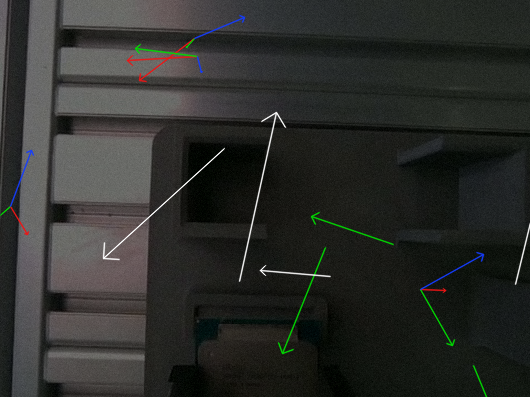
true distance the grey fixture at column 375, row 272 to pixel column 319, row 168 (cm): 5.1
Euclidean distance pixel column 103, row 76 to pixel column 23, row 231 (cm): 7.9
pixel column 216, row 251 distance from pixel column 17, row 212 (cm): 9.3
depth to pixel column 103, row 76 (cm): 19.5
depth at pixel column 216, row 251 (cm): 18.8
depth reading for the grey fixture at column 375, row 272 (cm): 19.4
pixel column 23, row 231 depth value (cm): 18.8
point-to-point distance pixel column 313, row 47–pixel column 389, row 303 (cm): 12.0
